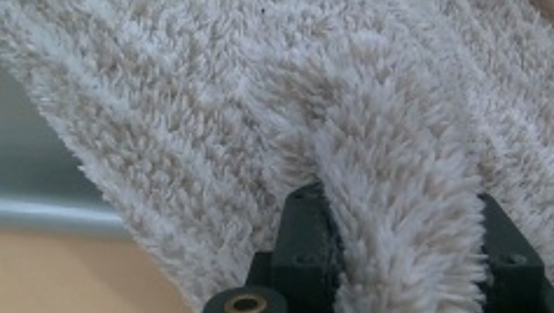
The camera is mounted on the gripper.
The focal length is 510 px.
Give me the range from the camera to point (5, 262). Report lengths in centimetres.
Roughly 13.6 cm from the viewpoint.
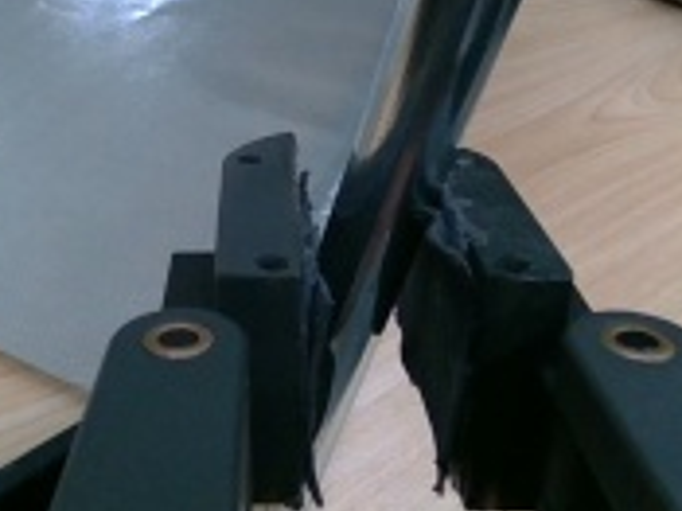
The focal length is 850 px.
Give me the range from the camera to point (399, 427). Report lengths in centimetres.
Roughly 18.8 cm from the viewpoint.
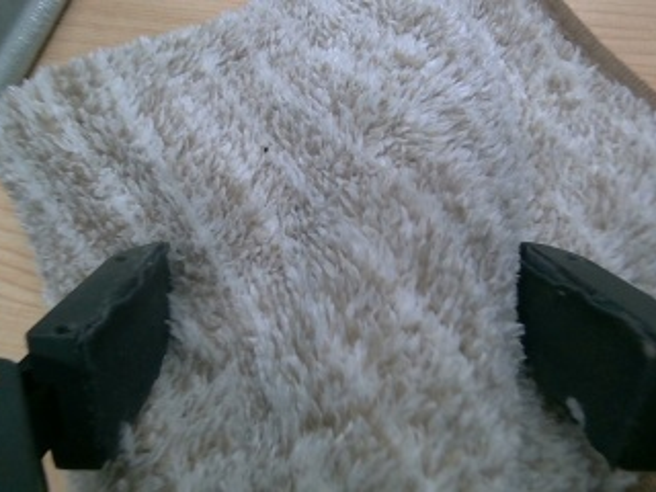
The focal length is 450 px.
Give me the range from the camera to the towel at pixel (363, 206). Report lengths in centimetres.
Roughly 10.4 cm from the viewpoint.
